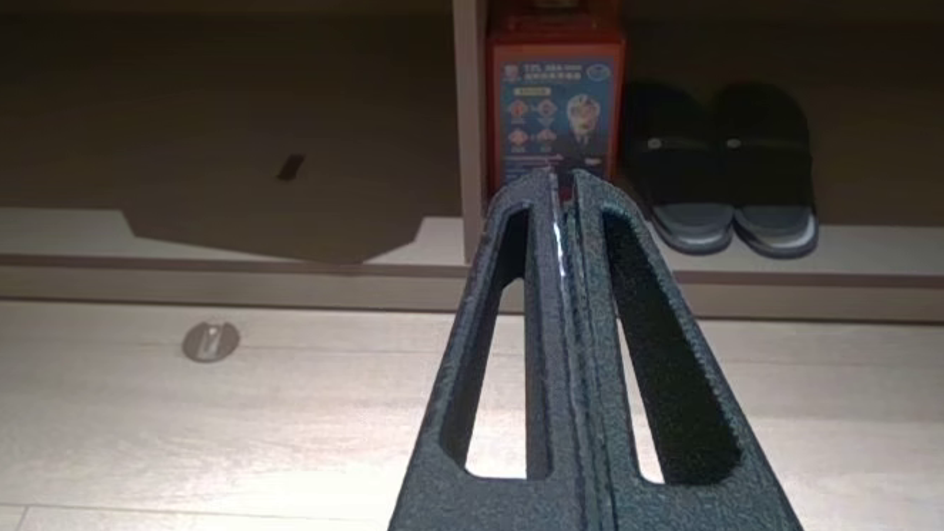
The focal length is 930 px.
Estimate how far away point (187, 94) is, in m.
1.19
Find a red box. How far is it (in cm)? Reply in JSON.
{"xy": [556, 6], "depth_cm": 95.4}
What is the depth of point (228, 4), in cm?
131.8
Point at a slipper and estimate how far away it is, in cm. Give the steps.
Location: (765, 137)
Edges: (727, 177), (812, 164)
Apparent size = sqrt((812 - 727)^2 + (177 - 164)^2) = 86 px
Real size ≈ 9.8 cm
Distance from the camera = focal length * real size / apparent size = 930 * 9.8 / 86 = 106.0 cm
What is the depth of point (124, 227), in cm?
101.5
